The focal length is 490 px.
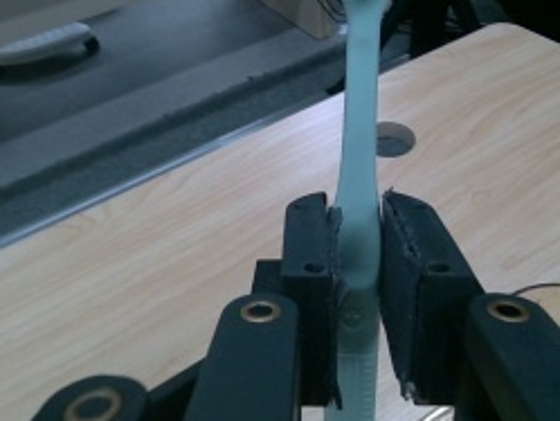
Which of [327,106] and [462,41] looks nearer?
[327,106]

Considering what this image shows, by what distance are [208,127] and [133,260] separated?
1.161 m

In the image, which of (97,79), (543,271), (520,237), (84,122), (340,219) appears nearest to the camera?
(340,219)

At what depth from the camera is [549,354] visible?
2.38 inches

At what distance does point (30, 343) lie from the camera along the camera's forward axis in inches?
13.15

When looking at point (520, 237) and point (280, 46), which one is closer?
point (520, 237)

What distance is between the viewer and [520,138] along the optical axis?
1.369 ft

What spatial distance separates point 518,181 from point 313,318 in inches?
14.21

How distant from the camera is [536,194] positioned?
0.372 meters

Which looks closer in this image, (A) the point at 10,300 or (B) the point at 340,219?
(B) the point at 340,219

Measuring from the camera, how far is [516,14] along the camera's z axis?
139.4 centimetres

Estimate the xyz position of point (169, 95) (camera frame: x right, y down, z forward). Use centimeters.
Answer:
(-35.9, -37.7, 161.1)

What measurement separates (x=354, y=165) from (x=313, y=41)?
1.758 meters

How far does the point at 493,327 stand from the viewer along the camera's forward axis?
0.067 meters

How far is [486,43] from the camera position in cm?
52.6

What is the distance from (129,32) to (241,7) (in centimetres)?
45.9

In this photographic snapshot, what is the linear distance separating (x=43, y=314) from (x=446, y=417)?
0.920 ft

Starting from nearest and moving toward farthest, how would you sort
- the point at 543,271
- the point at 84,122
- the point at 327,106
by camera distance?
the point at 543,271 → the point at 327,106 → the point at 84,122

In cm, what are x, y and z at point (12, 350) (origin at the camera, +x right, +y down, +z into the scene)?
(-17.8, 9.3, 33.2)

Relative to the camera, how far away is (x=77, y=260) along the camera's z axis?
38.0 centimetres

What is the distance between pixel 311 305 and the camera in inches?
3.05

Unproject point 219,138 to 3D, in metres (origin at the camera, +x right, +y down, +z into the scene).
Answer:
(-0.177, -0.213, 1.451)
